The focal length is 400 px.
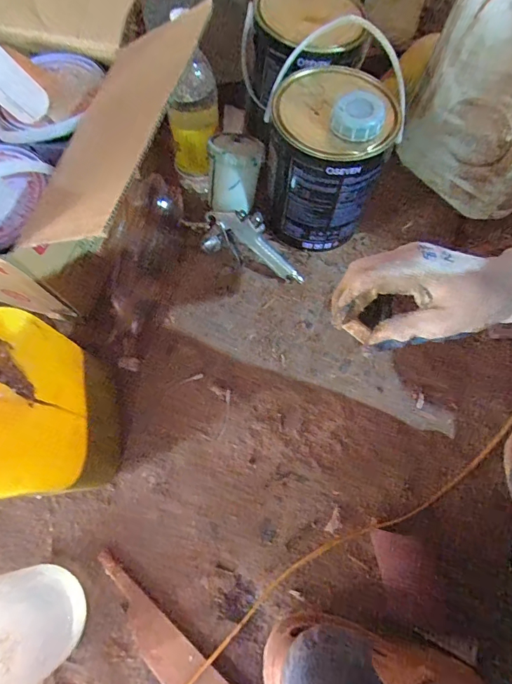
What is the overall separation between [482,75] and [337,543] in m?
0.645

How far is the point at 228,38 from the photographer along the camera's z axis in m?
1.008

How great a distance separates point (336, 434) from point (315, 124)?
1.402 ft

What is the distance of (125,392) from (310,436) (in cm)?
27.8

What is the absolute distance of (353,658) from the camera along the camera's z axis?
1.076 feet

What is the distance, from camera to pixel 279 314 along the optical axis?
0.647 metres

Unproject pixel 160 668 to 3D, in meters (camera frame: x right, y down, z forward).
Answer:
(-0.117, 0.398, 0.485)

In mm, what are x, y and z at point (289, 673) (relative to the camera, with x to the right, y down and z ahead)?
(29, 289, 347)

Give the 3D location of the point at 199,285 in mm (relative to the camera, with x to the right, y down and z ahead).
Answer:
(-92, -92, 651)

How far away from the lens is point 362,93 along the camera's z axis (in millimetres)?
524

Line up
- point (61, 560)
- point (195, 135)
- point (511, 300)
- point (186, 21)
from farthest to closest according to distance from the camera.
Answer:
point (195, 135) > point (61, 560) > point (186, 21) > point (511, 300)

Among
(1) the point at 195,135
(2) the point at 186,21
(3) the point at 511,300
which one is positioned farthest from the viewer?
(1) the point at 195,135

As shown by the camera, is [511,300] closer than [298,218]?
Yes

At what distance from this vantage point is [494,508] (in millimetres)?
539

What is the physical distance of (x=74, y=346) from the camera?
482mm

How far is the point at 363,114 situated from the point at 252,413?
42.9 cm

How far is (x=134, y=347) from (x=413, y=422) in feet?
1.401

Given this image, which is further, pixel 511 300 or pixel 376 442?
pixel 376 442

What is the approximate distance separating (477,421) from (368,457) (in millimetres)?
172

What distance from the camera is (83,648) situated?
0.501 metres

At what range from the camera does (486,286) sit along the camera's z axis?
29.1 centimetres

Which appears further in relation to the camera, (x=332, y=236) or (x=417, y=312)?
(x=332, y=236)

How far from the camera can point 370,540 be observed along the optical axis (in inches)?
20.99
